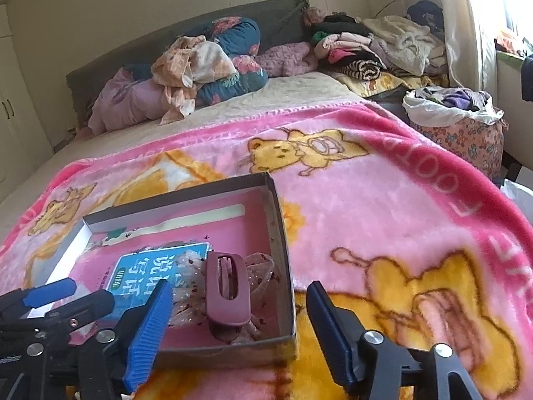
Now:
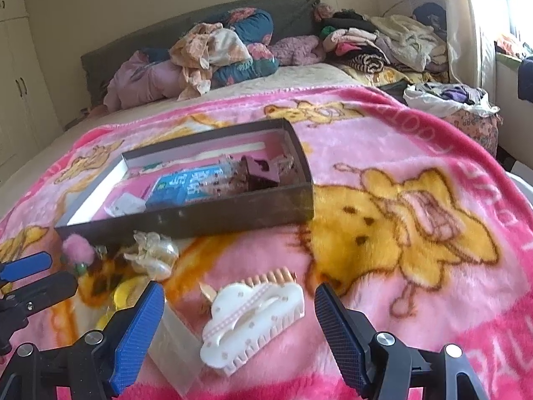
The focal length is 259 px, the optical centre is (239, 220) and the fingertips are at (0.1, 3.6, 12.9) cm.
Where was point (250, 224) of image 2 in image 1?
[215, 367]
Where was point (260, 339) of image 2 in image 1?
out of view
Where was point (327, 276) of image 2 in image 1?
out of view
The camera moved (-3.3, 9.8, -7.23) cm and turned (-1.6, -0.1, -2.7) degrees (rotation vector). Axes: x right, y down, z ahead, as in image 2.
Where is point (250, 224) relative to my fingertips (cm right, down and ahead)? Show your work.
In image 1: (215, 367)
Lens distortion: too large to triangulate
Estimated depth: about 24.2 cm
Right of the camera = (x - centre x) * depth / focal length = (250 - 239) * 24.2 / 259 = 1.0 cm
Down from the camera = (y - centre y) * depth / focal length = (224 - 220) * 24.2 / 259 = 0.4 cm
From the fingertips = (right, down, depth) - fingertips = (1.0, 0.4, 24.2) - (0.1, 3.6, 12.9) = (0.9, -3.2, 11.3) cm
Between the fingers? no
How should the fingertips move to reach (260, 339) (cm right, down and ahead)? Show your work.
In image 1: out of view, so can't triangulate
Estimated depth: about 14.6 cm
Right of the camera: about 1.3 cm
Down from the camera: about 7.2 cm
From the fingertips = (right, down, depth) - fingertips = (1.3, 7.2, 14.6) - (0.1, 3.6, 12.9) = (1.2, 3.6, 1.7) cm
Between the fingers? no
